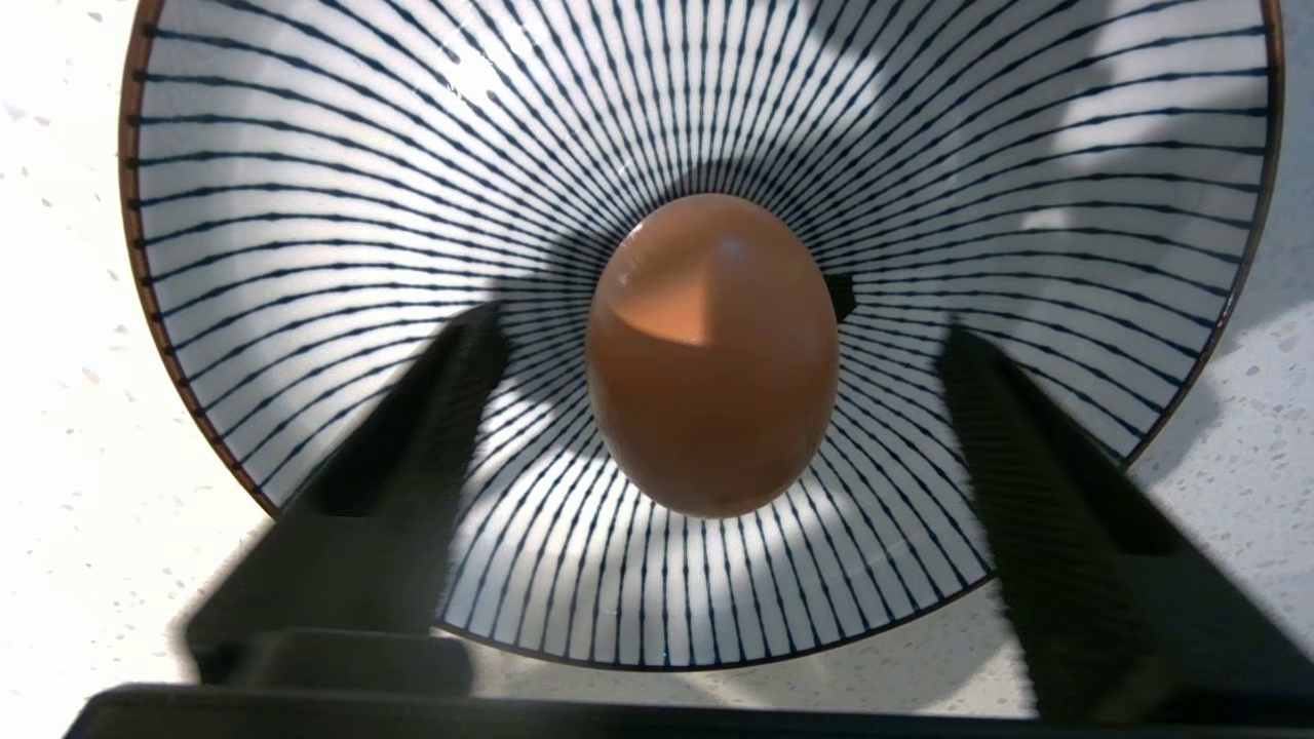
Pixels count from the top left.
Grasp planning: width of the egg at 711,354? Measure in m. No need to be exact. 0.04 m or so.
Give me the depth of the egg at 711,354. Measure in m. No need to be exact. Estimated at 0.10 m.
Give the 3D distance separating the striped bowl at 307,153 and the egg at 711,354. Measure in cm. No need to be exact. 7 cm
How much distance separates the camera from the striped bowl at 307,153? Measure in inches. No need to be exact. The camera is 4 in from the striped bowl at 307,153.
